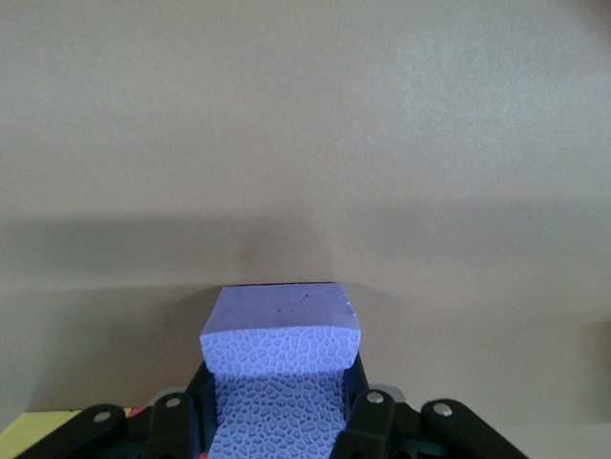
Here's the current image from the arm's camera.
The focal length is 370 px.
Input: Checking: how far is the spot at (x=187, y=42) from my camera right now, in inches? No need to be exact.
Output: around 7 inches
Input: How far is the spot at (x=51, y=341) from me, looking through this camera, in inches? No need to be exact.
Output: around 8 inches
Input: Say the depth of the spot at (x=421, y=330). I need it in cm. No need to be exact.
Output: around 20 centimeters
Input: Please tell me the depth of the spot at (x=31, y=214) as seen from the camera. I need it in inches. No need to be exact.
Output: around 7 inches
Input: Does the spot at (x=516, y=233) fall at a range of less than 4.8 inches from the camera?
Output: no
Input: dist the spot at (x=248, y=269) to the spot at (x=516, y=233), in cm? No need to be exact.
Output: around 14 centimeters
